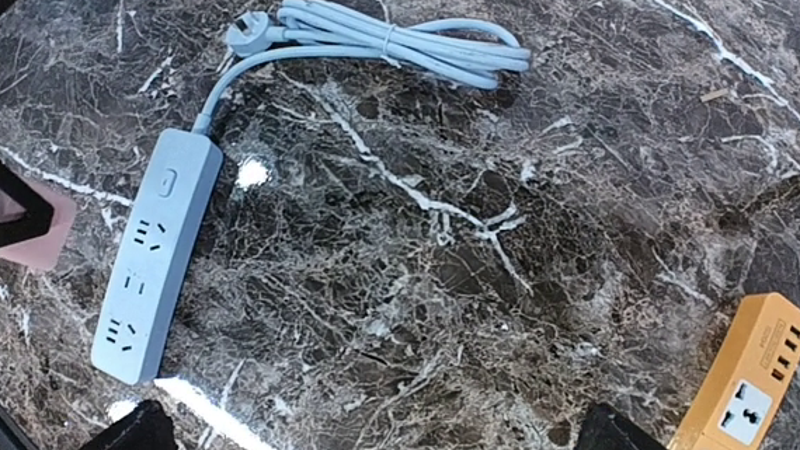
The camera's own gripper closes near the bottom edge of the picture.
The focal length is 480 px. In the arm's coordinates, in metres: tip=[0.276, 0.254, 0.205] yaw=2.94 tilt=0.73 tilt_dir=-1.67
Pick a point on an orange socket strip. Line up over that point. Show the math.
Orange socket strip: pixel (717, 438)
Where the gripper would land: (408, 366)
Offset right in the picture ≈ 0.192 m
Offset up in the picture ≈ -0.061 m
Picture right, in the arm's axes = (cos(yaw), sin(yaw)) = (cos(2.94), sin(2.94)) = (-0.980, 0.200)
Picture up, in the arm's axes = (-sin(yaw), cos(yaw)) = (-0.200, -0.980)
Move = offset right × picture right + offset up × picture up = 0.192 × (-0.980, 0.200) + (-0.061) × (-0.200, -0.980) = (-0.176, 0.098) m
Target = tip + move = (0.276, 0.254) + (-0.176, 0.098) = (0.100, 0.352) m
Distance to move = √((-0.176)² + 0.098²) = 0.201 m
Lined up to begin with (within 0.02 m)? 0.201 ≥ 0.02, so no
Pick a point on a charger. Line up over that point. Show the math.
Charger: pixel (319, 30)
Where the gripper would land: (408, 366)
Offset right in the picture ≈ -0.054 m
Offset up in the picture ≈ 0.219 m
Picture right, in the arm's axes = (cos(yaw), sin(yaw)) = (cos(2.94), sin(2.94)) = (-0.980, 0.200)
Picture up, in the arm's axes = (-sin(yaw), cos(yaw)) = (-0.200, -0.980)
Move = offset right × picture right + offset up × picture up = -0.054 × (-0.980, 0.200) + 0.219 × (-0.200, -0.980) = (0.009, -0.225) m
Target = tip + move = (0.276, 0.254) + (0.009, -0.225) = (0.285, 0.029) m
Distance to move = √(0.009² + (-0.225)²) = 0.225 m
Lined up to begin with (within 0.02 m)? 0.225 ≥ 0.02, so no
